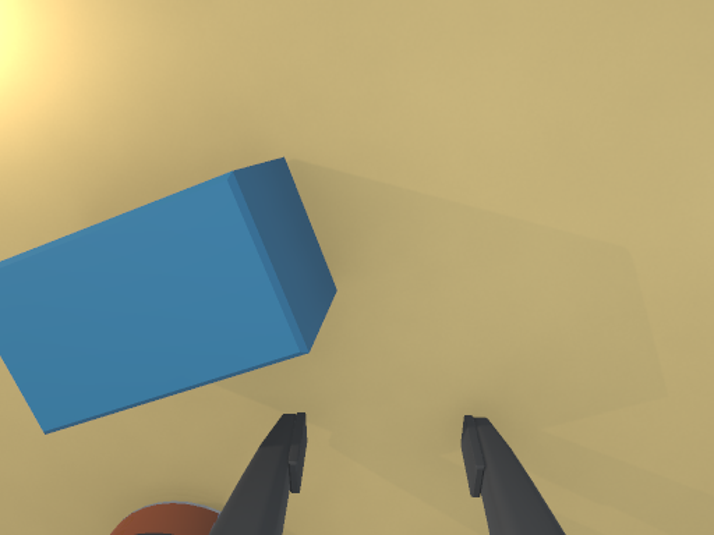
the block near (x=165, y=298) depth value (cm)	10
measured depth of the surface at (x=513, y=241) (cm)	13
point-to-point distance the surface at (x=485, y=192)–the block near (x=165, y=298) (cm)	7
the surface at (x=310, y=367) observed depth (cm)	14
